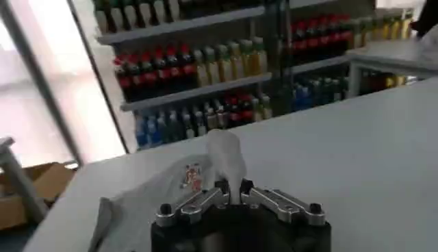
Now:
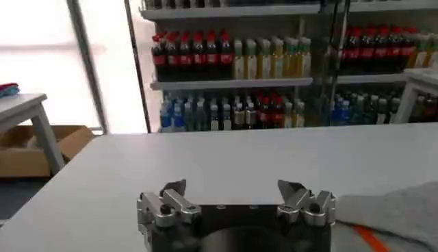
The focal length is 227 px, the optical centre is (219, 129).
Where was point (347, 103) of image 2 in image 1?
[306, 89]
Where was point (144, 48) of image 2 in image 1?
[107, 73]
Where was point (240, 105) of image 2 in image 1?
[211, 109]
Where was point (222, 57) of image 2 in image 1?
[185, 69]
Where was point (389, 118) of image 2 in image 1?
[343, 95]
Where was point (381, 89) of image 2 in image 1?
[332, 71]
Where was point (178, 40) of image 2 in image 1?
[139, 59]
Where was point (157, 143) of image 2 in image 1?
[139, 162]
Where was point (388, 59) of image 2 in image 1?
[331, 44]
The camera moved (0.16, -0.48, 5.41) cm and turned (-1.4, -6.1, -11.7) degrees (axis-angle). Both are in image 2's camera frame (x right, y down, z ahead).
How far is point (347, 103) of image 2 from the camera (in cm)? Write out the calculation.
Match in image 1: (306, 89)
Lens distortion: small
Without the rotation = (306, 89) rotated by (1.4, 6.1, 11.7) degrees = (343, 103)
Disparity in x = 343 - 347 = -4 px, too small to triangulate
Depth ≈ 130.2 cm
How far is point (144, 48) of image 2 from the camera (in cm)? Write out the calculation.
Match in image 1: (107, 73)
Lens distortion: small
Without the rotation = (107, 73) rotated by (1.4, 6.1, 11.7) degrees = (148, 51)
Disparity in x = 148 - 144 = 4 px, too small to triangulate
Depth ≈ 159.5 cm
